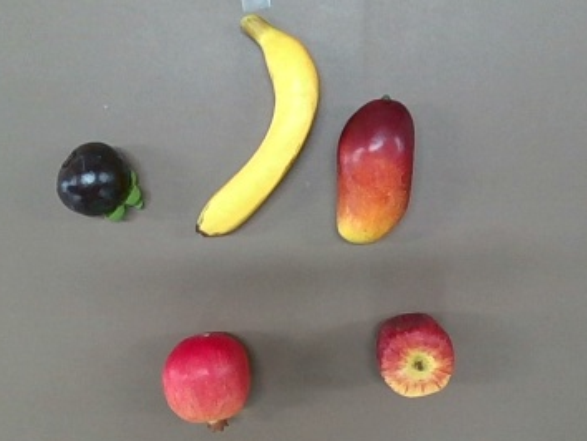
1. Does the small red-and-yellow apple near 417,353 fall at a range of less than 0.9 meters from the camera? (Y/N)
Y
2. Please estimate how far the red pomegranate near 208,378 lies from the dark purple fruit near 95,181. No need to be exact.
That's roughly 0.19 meters.
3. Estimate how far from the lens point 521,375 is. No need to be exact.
0.59 meters from the camera.
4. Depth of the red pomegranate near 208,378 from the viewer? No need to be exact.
It's roughly 0.54 meters from the lens.
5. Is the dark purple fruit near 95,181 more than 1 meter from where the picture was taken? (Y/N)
N
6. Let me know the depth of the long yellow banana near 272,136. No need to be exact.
It's about 0.53 meters away.
